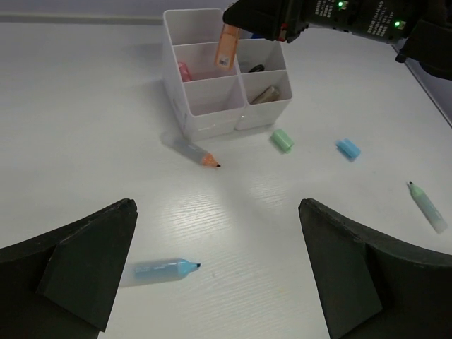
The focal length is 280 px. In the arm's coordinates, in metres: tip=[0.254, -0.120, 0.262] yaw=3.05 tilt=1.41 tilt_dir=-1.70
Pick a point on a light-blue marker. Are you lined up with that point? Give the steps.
Light-blue marker: at (162, 271)
Where the gripper would land if it went straight down: (178, 278)
Gap right in the picture ~ -0.021 m
Gap up in the picture ~ 0.007 m
Picture right, in the arm's axes = (cos(yaw), sin(yaw)) = (cos(3.05), sin(3.05)) = (-0.996, 0.091)
Picture up, in the arm's axes = (-sin(yaw), cos(yaw)) = (-0.091, -0.996)
Move = gap right * picture right + gap up * picture up = -0.021 * (-0.996, 0.091) + 0.007 * (-0.091, -0.996) = (0.020, -0.009) m
Target = tip + move = (0.254, -0.120) + (0.020, -0.009) = (0.274, -0.129) m
Distance to move = sqrt(0.020**2 + (-0.009)**2) = 0.022 m
Lined up (within 0.02 m)? 0.022 >= 0.02, so no
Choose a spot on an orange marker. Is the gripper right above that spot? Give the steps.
Orange marker: at (193, 152)
Where the gripper would land if it went straight down: (178, 278)
Gap right in the picture ~ 0.008 m
Gap up in the picture ~ 0.191 m
Picture right, in the arm's axes = (cos(yaw), sin(yaw)) = (cos(3.05), sin(3.05)) = (-0.996, 0.091)
Picture up, in the arm's axes = (-sin(yaw), cos(yaw)) = (-0.091, -0.996)
Move = gap right * picture right + gap up * picture up = 0.008 * (-0.996, 0.091) + 0.191 * (-0.091, -0.996) = (-0.025, -0.190) m
Target = tip + move = (0.254, -0.120) + (-0.025, -0.190) = (0.229, -0.310) m
Distance to move = sqrt((-0.025)**2 + (-0.190)**2) = 0.192 m
Lined up (within 0.02 m)? 0.192 >= 0.02, so no
